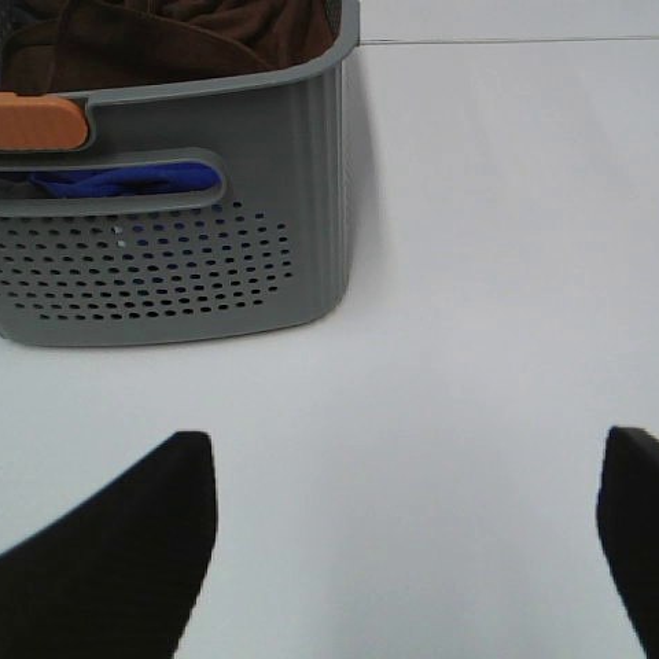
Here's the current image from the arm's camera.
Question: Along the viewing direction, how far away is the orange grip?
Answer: 287 millimeters

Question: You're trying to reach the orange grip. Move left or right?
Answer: Left

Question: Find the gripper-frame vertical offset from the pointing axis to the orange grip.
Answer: 40 millimeters up

